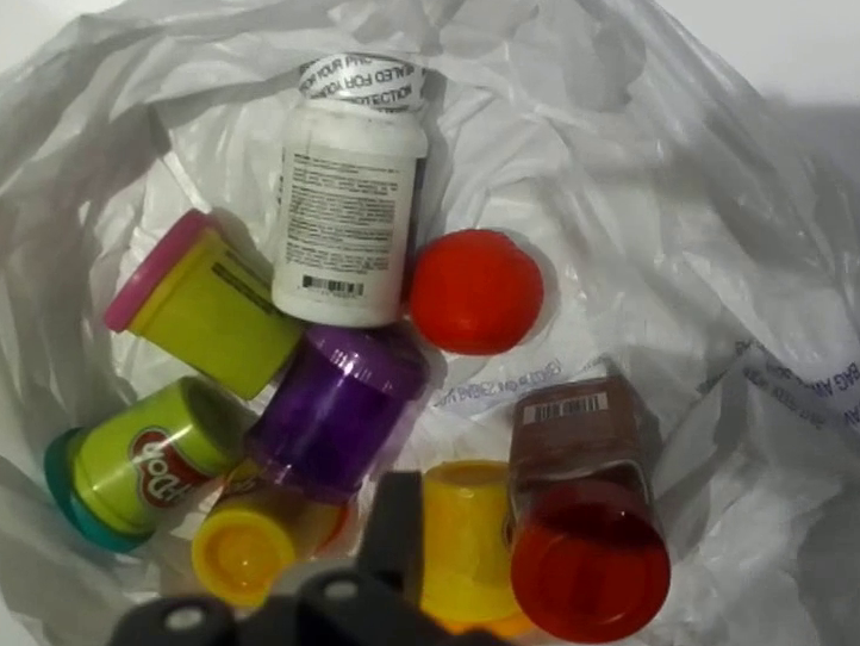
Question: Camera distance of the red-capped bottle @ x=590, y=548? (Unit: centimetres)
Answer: 23.5cm

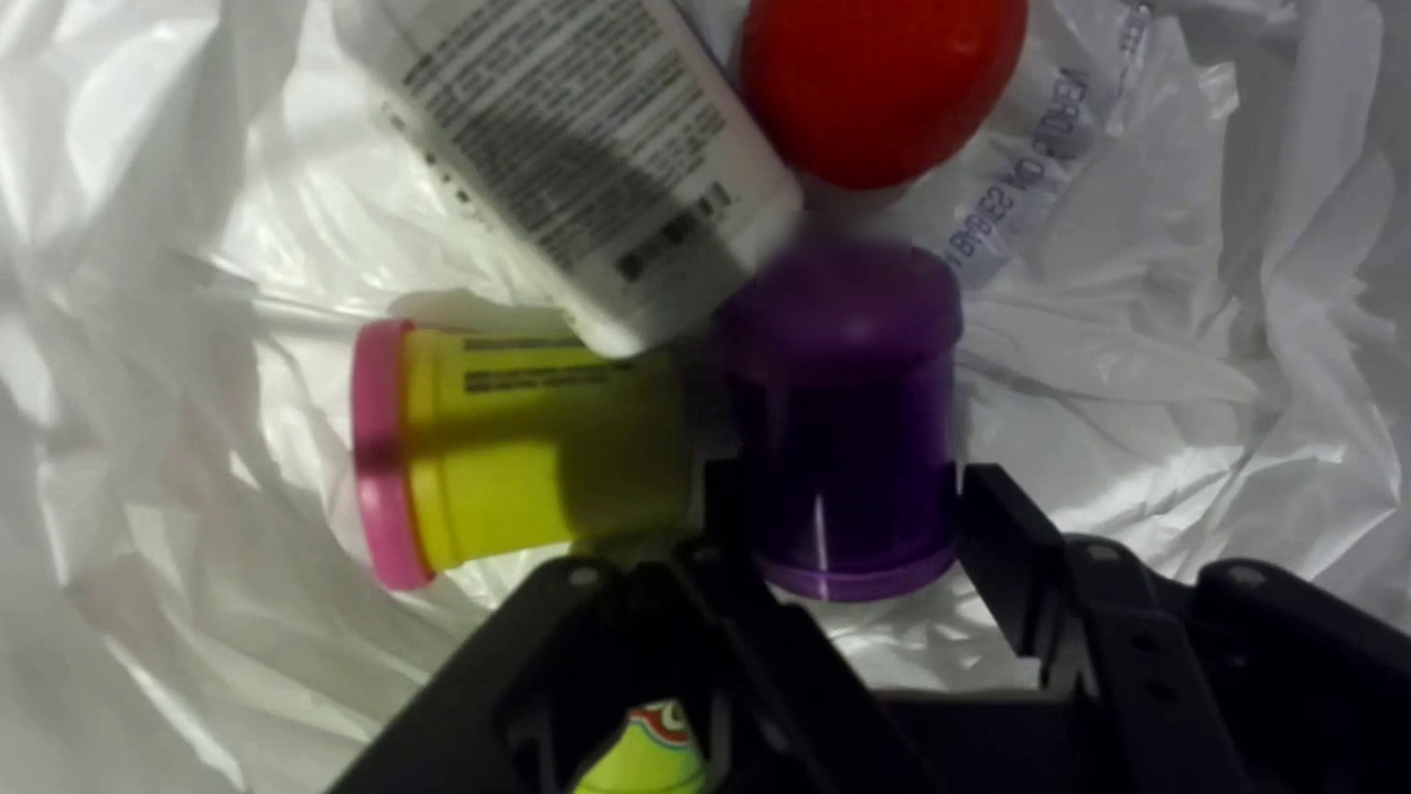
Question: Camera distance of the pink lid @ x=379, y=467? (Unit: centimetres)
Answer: 13.1cm

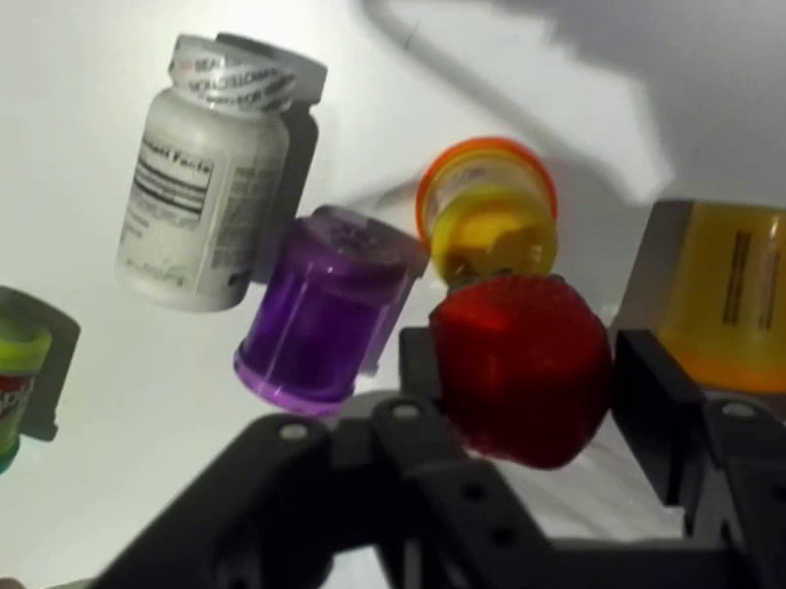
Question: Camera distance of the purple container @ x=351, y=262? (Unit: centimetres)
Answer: 24.3cm

